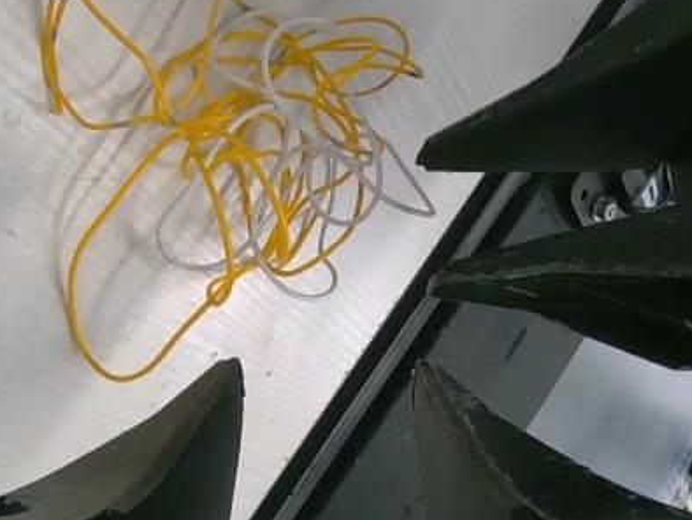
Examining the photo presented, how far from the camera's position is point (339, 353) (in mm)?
290

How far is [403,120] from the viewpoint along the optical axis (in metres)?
0.271

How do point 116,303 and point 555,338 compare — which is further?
point 555,338

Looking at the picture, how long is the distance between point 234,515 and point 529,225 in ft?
0.649

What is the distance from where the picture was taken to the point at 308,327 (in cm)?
27.2

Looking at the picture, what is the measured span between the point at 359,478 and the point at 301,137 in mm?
169

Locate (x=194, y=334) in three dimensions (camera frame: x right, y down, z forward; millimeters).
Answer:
(-52, 26, 235)

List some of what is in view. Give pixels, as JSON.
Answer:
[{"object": "cables", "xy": [252, 144]}]

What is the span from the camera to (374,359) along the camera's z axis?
1.009 ft

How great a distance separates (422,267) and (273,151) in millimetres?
105

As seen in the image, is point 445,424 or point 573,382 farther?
point 573,382

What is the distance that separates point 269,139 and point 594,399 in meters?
0.345

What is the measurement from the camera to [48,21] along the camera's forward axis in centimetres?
17.4

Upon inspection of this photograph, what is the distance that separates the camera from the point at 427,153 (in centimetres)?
21.3

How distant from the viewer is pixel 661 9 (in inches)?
6.89

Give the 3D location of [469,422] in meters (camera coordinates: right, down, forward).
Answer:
(0.019, 0.025, 0.105)

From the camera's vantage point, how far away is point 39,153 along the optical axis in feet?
0.597

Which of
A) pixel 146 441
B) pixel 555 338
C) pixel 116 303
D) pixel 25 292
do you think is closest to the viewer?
pixel 146 441
